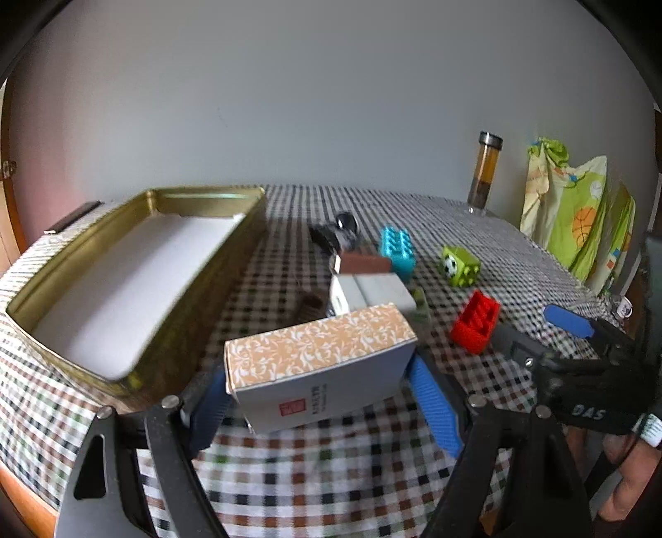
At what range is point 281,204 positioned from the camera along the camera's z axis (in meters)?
0.405

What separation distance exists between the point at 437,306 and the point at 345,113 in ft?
1.447

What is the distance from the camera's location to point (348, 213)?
27.8 cm

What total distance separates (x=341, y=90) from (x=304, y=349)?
531 millimetres

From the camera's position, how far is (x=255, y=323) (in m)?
0.185

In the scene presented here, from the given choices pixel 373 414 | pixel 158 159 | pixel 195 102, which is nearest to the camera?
pixel 373 414

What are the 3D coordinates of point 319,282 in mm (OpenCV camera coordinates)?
(-4, 0, 236)

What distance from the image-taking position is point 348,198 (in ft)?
1.521

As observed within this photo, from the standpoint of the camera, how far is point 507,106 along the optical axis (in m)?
0.432

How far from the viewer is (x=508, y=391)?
142 mm

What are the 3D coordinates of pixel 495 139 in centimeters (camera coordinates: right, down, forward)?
(40.5, -33.8, 42.2)

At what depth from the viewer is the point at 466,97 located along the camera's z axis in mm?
423

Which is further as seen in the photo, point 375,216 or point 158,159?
point 158,159

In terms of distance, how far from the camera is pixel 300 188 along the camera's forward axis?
19.51 inches

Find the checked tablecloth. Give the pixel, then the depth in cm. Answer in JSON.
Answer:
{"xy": [331, 476], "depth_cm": 9.9}

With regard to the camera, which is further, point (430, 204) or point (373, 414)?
point (430, 204)

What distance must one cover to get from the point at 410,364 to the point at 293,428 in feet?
0.238

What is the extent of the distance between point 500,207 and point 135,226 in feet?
2.943
